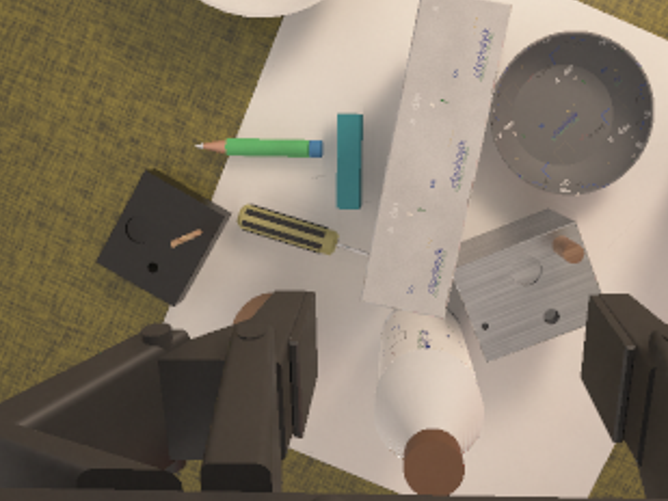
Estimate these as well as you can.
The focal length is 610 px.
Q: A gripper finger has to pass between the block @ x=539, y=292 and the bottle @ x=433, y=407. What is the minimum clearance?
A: About 0.4 in.
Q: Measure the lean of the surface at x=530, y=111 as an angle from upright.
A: About 90°.
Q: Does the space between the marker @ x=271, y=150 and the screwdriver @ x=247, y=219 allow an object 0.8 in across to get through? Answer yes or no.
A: Yes.
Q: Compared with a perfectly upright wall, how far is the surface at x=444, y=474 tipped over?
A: About 90°.
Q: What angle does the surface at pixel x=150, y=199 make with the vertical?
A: About 90°.
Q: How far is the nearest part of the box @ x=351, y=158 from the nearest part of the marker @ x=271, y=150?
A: About 0.5 in.
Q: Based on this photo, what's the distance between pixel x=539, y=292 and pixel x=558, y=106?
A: About 5.9 in.
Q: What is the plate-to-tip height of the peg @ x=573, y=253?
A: About 1.2 in.
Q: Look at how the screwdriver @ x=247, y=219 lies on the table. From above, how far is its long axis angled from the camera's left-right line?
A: About 16°.
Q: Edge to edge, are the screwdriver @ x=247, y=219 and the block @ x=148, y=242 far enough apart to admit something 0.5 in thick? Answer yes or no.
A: No.
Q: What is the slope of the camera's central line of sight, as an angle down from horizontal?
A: About 77°.
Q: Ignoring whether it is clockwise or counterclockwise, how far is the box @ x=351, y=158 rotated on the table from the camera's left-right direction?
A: About 90°.
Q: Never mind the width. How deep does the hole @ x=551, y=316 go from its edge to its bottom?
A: About 0.4 in.
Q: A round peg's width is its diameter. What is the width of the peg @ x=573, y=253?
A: About 0.5 in.
